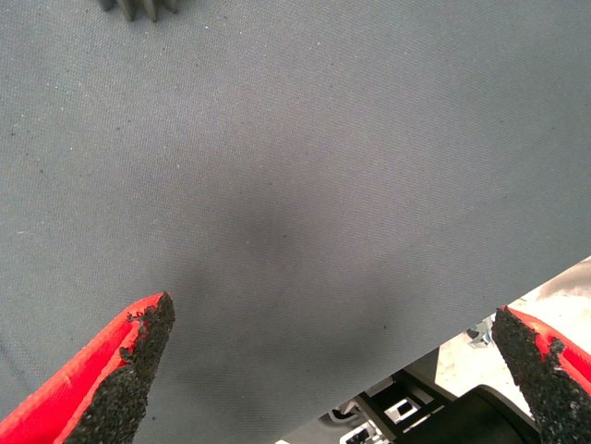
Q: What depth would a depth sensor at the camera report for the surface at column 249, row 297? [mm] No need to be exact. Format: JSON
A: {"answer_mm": 155}
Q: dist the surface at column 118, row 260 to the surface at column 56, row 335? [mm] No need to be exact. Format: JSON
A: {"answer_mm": 37}
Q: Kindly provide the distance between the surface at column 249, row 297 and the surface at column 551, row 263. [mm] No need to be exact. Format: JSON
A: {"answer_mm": 173}
